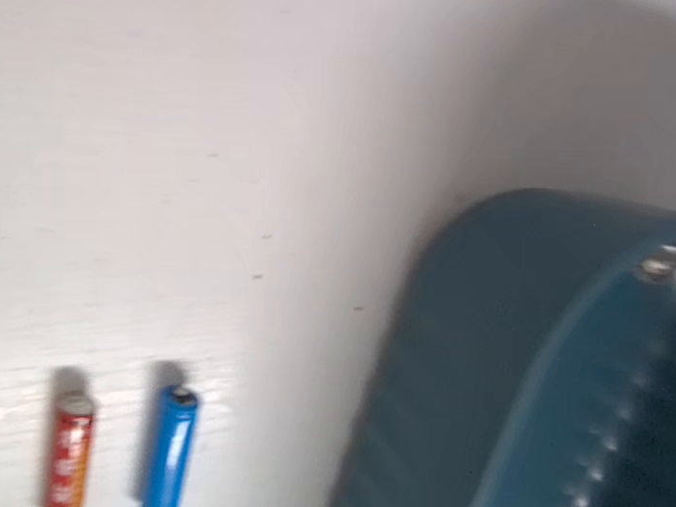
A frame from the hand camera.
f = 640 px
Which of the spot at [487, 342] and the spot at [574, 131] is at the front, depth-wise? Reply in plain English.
Between the spot at [574, 131] and the spot at [487, 342], the nearer to the camera turns out to be the spot at [487, 342].
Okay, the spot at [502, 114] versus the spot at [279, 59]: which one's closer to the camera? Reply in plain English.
In this photo, of the spot at [502, 114] and the spot at [279, 59], the one closer to the camera is the spot at [279, 59].
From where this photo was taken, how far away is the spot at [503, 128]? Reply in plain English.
As far as I can tell, the spot at [503, 128] is 9.9 in from the camera.
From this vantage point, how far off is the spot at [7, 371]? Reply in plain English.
In camera coordinates, the spot at [7, 371] has a depth of 7.2 in.
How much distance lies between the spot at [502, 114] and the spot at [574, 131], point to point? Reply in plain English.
The straight-line distance between the spot at [502, 114] and the spot at [574, 131] is 1.3 in.
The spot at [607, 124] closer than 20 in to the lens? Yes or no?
Yes
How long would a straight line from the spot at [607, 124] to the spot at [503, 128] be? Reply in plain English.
Taking depth into account, the spot at [607, 124] and the spot at [503, 128] are 1.8 in apart.
